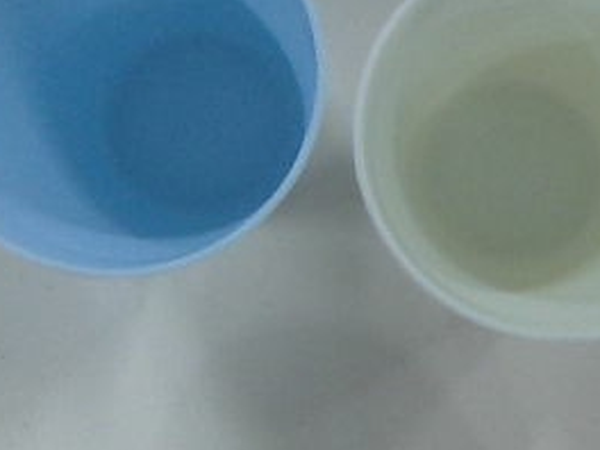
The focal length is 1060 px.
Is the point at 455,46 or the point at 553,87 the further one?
the point at 553,87

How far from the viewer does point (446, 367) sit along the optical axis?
10.72 inches

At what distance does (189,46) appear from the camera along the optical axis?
0.913ft

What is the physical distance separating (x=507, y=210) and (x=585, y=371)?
0.047m

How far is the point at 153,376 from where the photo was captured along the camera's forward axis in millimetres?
279

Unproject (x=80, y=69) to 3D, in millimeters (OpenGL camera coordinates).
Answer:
(-53, 38, -266)

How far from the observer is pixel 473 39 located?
0.239m

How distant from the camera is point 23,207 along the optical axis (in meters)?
0.221

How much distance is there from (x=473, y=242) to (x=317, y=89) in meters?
0.090

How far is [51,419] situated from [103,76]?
0.089 metres

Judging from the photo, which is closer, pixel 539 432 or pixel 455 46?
pixel 455 46

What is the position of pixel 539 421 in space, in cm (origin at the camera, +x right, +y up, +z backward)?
(6.2, -5.1, -26.9)

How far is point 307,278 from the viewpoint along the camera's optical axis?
0.277 meters

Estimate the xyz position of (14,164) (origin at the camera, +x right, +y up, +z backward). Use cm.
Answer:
(-5.9, 1.3, -23.2)

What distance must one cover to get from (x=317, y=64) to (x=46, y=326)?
124mm

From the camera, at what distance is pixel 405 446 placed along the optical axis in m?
0.273

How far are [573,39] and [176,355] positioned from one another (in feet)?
0.421

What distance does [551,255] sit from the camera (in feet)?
0.873

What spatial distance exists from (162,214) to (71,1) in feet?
0.186

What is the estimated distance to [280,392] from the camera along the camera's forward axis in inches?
10.87
